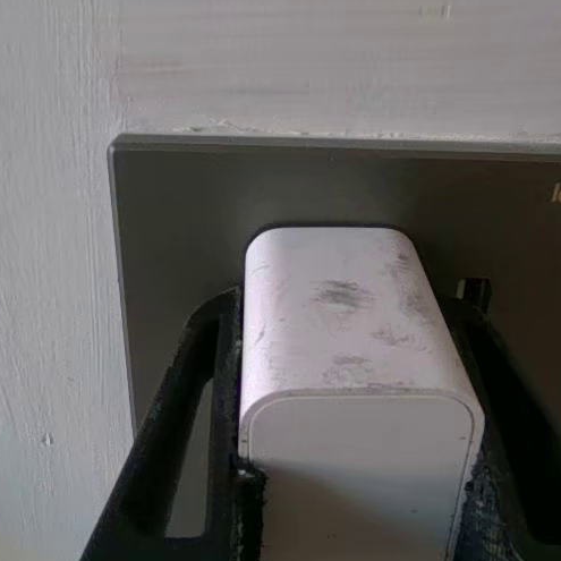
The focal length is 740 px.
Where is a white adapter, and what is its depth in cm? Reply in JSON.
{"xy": [360, 416], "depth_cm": 8.9}
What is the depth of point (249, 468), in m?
0.09
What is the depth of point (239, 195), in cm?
12.1
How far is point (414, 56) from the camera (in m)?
0.12
